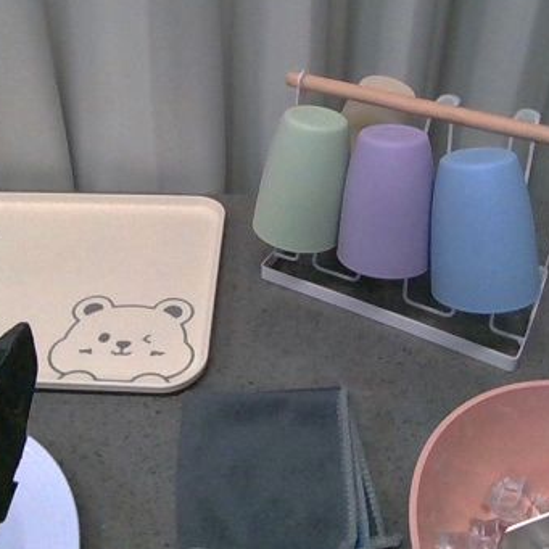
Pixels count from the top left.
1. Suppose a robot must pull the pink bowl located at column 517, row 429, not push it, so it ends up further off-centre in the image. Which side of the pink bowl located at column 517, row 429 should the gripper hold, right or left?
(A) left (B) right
(B)
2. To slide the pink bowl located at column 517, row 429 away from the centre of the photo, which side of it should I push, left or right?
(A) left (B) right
(A)
